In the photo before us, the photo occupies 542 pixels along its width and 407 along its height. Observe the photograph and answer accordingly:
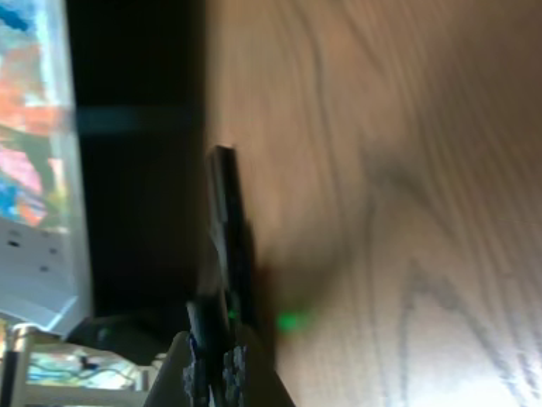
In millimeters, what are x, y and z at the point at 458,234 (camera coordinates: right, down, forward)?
(109, 18, 290)

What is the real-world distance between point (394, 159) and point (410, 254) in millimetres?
69

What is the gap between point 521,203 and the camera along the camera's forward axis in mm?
265

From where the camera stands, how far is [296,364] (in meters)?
0.375

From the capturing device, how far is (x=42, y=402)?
1334mm

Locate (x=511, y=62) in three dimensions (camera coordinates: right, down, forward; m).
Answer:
(0.138, -0.082, 0.287)

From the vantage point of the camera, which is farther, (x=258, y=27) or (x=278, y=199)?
(x=258, y=27)

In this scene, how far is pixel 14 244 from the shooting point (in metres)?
0.290

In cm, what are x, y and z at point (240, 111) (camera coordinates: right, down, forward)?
(-3.8, -10.8, 53.7)

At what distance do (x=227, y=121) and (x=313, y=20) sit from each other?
160 millimetres

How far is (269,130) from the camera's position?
18.85 inches

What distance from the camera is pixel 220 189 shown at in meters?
0.502

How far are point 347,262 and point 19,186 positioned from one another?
106.2cm

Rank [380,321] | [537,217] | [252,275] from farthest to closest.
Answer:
[252,275], [380,321], [537,217]

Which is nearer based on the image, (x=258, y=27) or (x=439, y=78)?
(x=439, y=78)

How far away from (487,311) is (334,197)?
0.478ft

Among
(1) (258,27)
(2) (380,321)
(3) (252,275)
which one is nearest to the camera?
(2) (380,321)

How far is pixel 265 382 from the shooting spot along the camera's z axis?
0.232ft

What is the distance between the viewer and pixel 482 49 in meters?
0.303

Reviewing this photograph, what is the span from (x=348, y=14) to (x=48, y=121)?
781 mm

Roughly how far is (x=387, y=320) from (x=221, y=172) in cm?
26.4

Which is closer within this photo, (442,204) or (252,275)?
(442,204)

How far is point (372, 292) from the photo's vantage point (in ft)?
1.087
